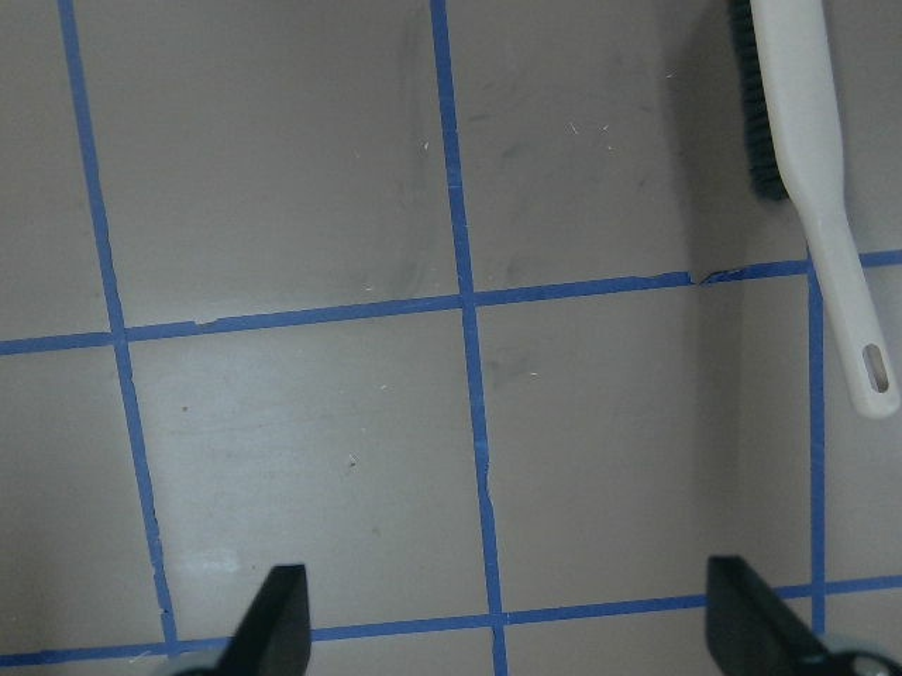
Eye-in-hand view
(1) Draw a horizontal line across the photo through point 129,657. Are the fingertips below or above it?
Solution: above
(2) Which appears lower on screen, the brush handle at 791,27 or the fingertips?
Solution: the fingertips
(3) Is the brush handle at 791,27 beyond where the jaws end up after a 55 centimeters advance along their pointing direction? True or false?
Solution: false
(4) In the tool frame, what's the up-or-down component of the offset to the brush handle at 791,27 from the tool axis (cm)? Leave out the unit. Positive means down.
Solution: -21.4
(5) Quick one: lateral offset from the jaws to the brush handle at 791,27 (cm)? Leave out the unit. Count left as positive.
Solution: -17.9
